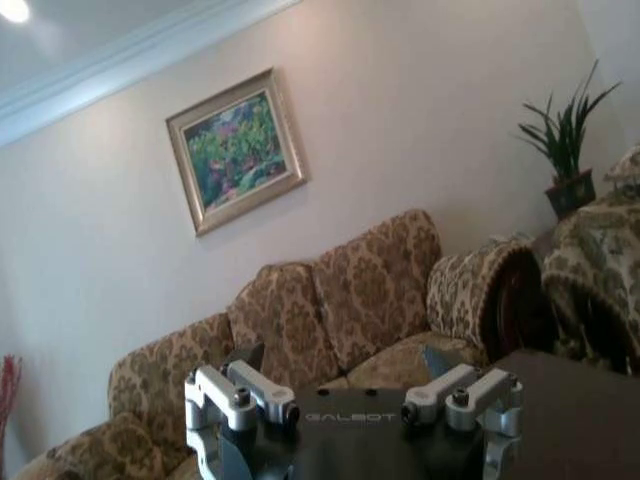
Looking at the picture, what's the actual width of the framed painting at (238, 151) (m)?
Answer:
about 0.80 m
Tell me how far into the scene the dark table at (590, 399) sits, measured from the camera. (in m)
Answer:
about 0.57 m
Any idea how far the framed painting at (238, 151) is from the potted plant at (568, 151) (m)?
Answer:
about 2.11 m
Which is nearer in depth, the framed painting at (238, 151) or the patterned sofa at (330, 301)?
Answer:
the patterned sofa
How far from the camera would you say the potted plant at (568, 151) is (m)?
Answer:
about 1.99 m
